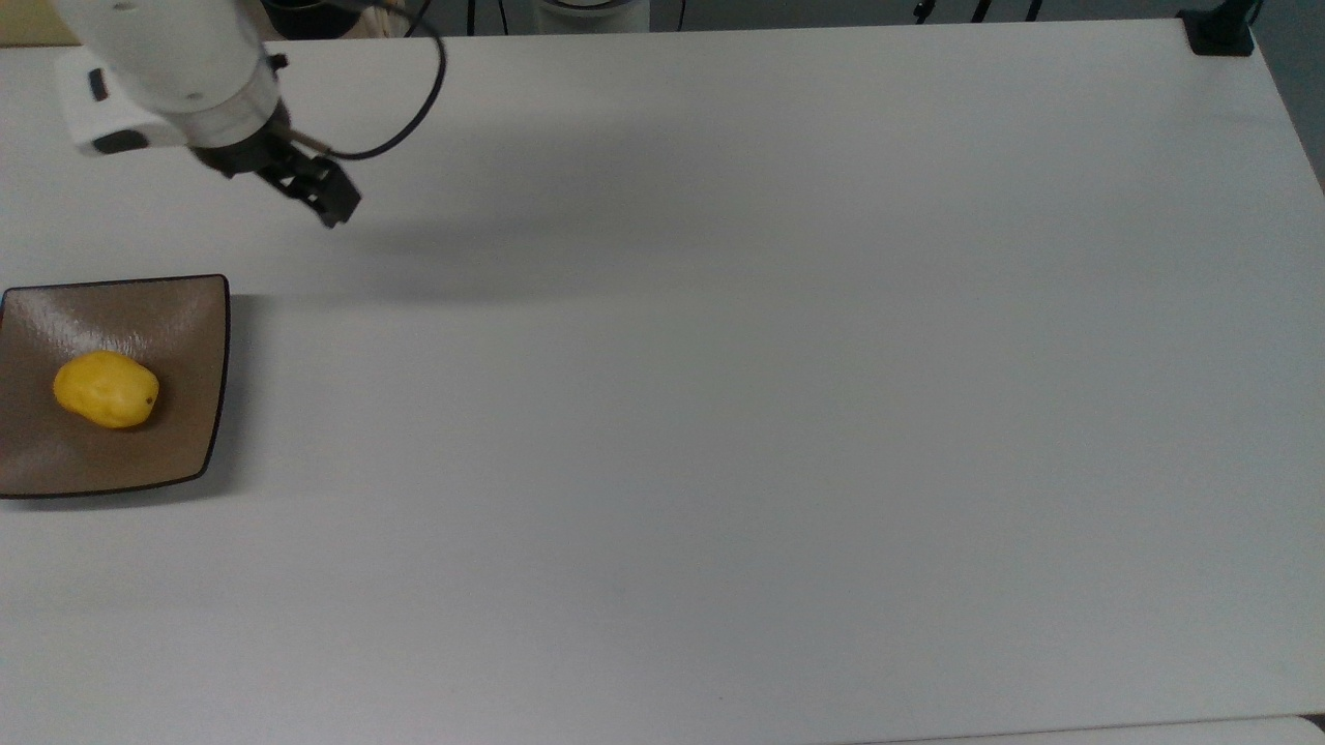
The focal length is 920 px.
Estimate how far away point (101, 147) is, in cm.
58.2
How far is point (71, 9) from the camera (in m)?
0.461
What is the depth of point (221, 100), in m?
0.559
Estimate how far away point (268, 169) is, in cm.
67.8
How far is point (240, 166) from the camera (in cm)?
64.2
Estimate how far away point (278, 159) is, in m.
0.664
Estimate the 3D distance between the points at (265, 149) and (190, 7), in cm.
16.3
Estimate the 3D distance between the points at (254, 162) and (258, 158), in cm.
0.4
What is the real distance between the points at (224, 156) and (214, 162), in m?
0.014
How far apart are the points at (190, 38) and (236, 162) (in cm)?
14.9
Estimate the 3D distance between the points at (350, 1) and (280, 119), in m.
0.139
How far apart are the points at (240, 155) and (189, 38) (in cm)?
13.9
